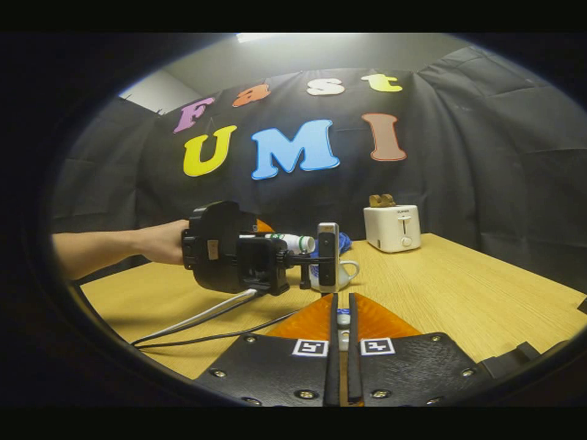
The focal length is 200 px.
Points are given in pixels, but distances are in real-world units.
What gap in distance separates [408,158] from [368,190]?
0.231 metres

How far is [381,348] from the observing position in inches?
2.30

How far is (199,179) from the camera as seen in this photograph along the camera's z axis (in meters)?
0.852

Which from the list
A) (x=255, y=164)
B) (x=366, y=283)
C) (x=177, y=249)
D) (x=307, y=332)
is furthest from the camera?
(x=255, y=164)

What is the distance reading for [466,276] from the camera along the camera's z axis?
0.232 m

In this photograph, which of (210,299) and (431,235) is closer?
(210,299)

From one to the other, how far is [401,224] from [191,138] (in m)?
1.072

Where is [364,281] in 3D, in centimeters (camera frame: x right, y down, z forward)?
(13.0, 12.7, 33.7)

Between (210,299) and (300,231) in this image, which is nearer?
(210,299)

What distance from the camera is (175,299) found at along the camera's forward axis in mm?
340

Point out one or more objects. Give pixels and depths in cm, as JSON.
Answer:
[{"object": "teapot lid", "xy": [342, 318], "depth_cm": 10.0}]

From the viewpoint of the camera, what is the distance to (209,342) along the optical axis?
186mm

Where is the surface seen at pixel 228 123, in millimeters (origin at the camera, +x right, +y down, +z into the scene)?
(-333, -536, 840)

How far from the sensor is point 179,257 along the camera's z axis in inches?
8.30

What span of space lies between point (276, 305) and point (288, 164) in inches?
23.76

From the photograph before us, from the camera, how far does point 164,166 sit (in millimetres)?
884

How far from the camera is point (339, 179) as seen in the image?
720 mm

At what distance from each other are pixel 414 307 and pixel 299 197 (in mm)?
616
